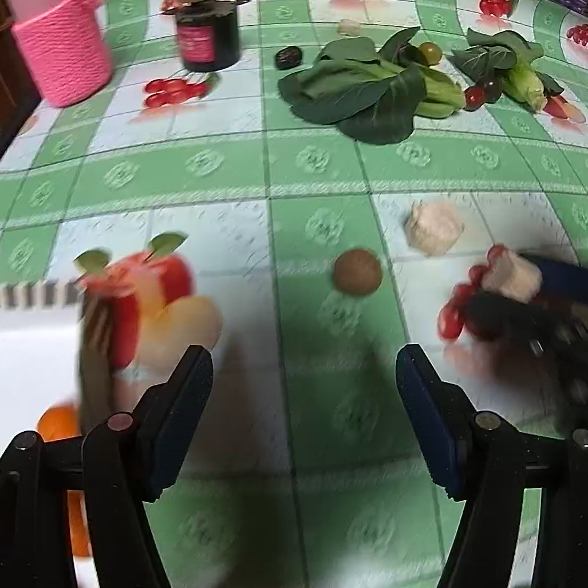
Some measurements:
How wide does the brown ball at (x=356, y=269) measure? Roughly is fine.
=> 22 millimeters
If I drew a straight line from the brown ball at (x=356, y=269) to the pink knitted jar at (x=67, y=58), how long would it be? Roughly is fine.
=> 291 millimeters
